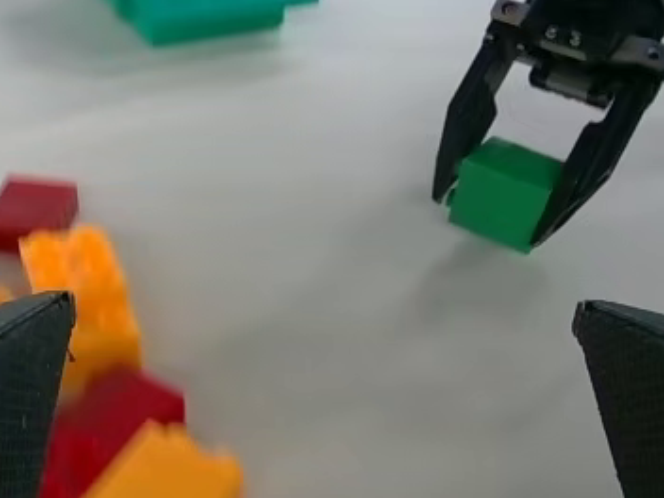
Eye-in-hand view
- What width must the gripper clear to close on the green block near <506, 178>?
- Approximately 3.9 cm.
